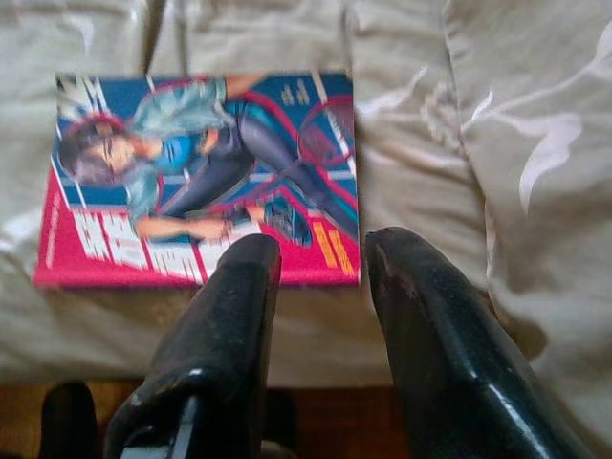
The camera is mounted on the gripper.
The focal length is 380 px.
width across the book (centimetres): 14.7
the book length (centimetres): 20.6
